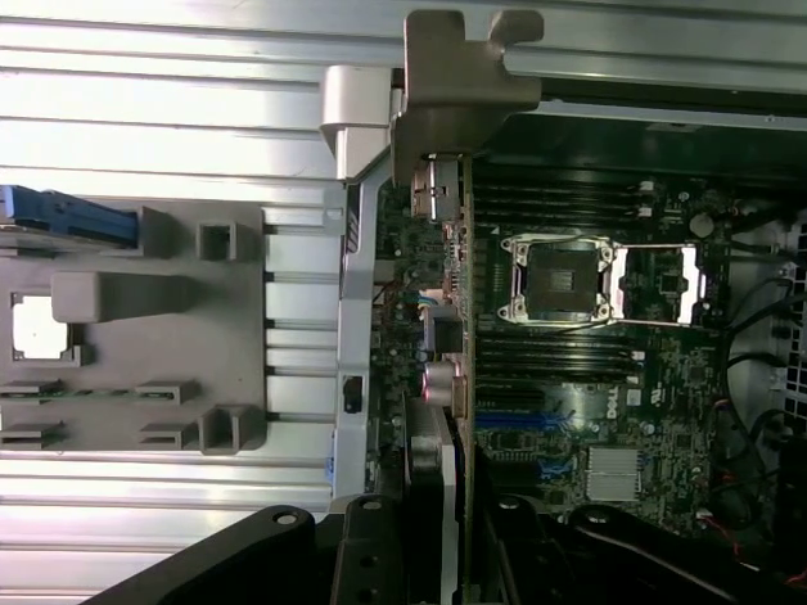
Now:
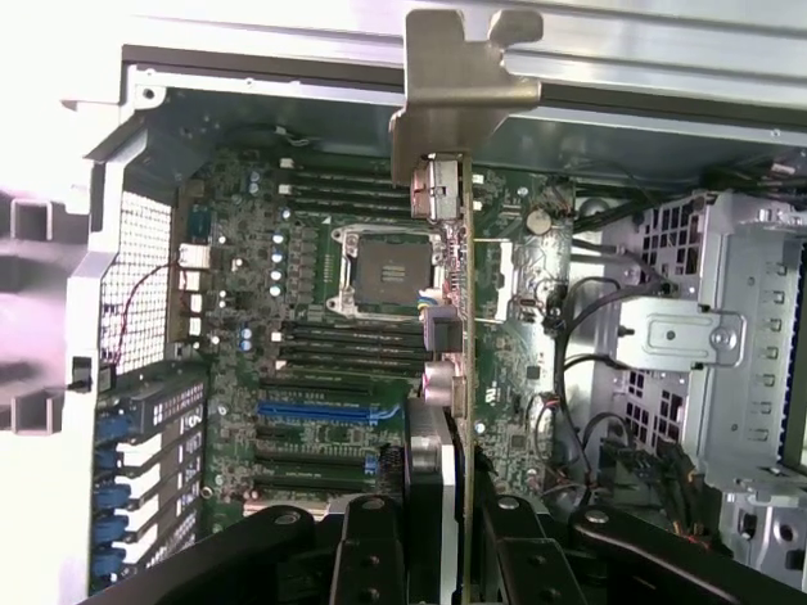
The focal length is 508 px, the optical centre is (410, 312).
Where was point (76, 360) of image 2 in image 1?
[347, 380]
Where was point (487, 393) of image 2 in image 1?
[652, 394]
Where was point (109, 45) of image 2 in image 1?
[378, 70]
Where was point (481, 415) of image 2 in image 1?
[646, 416]
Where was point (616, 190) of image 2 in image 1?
[768, 192]
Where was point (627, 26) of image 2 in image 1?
[776, 28]
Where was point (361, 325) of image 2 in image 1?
[531, 332]
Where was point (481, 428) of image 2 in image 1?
[651, 429]
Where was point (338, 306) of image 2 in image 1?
[509, 314]
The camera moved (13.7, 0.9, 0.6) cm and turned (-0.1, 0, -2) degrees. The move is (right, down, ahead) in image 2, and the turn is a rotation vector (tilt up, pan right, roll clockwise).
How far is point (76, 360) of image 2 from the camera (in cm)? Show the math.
In image 1: (347, 380)
Lens distortion: small
With the camera's turn undone = (347, 380) rotated by (0.1, 0, 2) degrees = (345, 377)
Parallax in x = 345 − 76 = 269 px
Pixels from centre = 345 − 410 = -65 px
Depth = (focal length × move right − pixels from centre × move ahead) / parallax = (508 × 13.7 − (-65) × 0.6) / 269 = (6959.6 − (-39)) / 269 = 6998.6 / 269 = 26.0 cm
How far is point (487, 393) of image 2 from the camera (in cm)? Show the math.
In image 1: (652, 394)
Lens distortion: small
With the camera's turn undone = (652, 394) rotated by (0.1, 0, 2) degrees = (649, 401)
Parallax in x = 649 − 487 = 162 px
Pixels from centre = 649 − 410 = 239 px
Depth = (focal length × move right − pixels from centre × move ahead) / parallax = (508 × 13.7 − 239 × 0.6) / 162 = (6959.6 − 143.4) / 162 = 6816.2 / 162 = 42.1 cm
